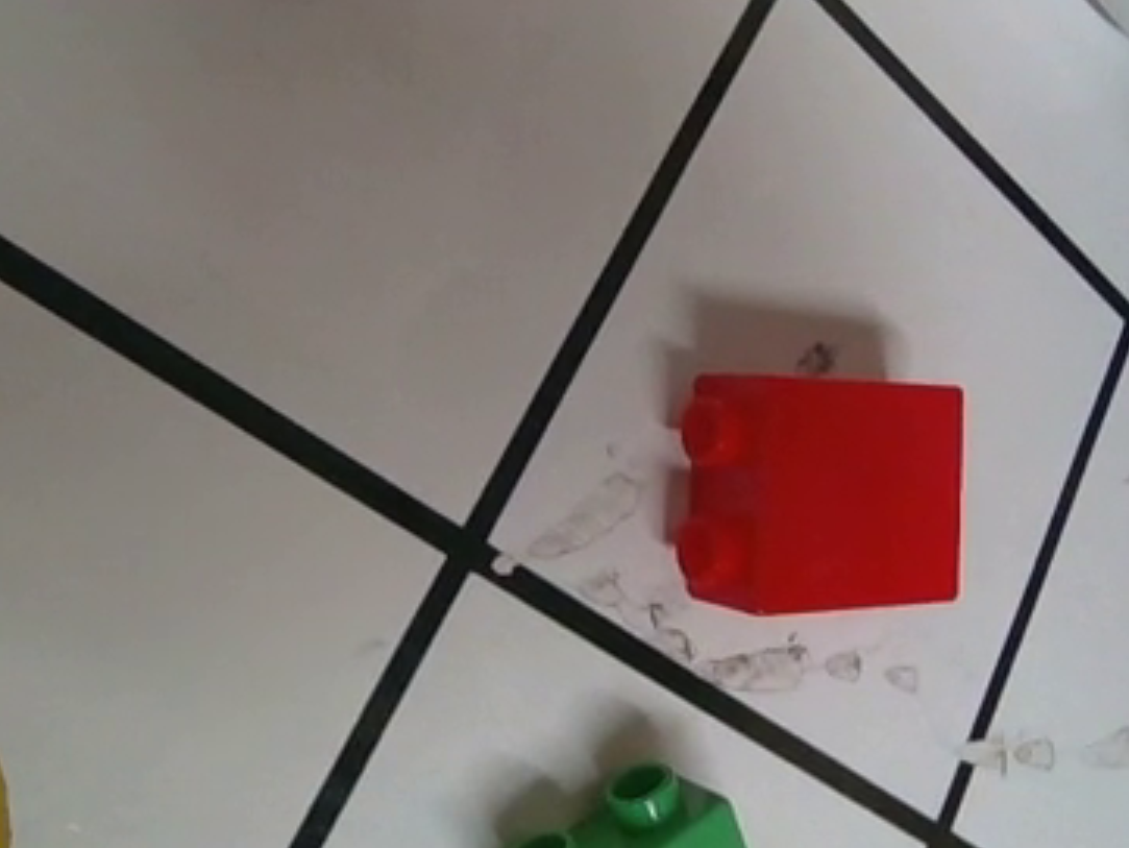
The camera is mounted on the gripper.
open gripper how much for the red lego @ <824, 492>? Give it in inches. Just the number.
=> 1.7
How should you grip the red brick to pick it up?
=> Close on two opposite flat sides, avoiding the studs.
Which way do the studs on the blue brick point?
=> There's no blue brick in view.
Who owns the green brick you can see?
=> I can't tell from the photo who owns it.
